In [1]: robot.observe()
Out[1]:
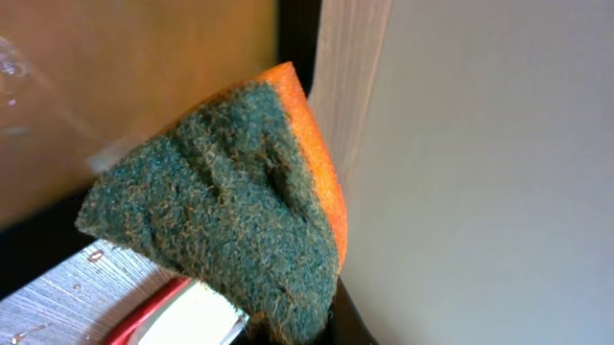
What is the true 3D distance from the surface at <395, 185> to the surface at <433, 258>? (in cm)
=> 16.8 cm.
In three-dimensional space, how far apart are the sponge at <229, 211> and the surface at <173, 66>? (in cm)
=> 15.7 cm.
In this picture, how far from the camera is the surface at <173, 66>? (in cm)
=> 19.0 cm.
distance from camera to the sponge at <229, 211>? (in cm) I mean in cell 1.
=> 6.7 cm.
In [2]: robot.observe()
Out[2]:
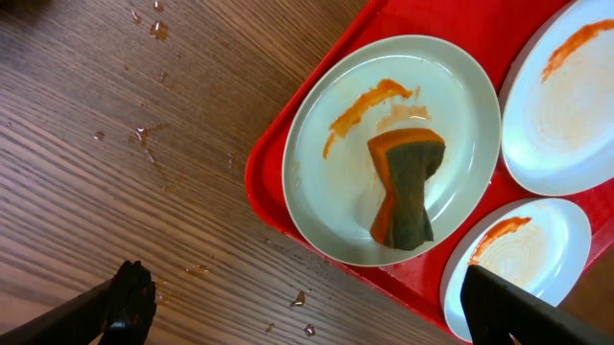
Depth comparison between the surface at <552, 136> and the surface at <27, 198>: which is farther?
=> The surface at <552, 136>.
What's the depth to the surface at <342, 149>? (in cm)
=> 24.1 cm.
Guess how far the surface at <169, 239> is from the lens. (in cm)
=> 23.6 cm.
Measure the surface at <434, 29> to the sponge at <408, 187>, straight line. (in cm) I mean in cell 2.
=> 11.9 cm.
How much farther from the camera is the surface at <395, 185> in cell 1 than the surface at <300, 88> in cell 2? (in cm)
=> 34.3 cm.
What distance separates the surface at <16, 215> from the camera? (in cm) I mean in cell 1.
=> 16.1 cm.
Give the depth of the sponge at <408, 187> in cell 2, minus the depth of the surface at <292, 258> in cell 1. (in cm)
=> 16.6 cm.
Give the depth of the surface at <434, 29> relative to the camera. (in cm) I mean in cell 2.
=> 23.0 cm.
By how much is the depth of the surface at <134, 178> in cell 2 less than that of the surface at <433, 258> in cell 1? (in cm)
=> 38.3 cm.
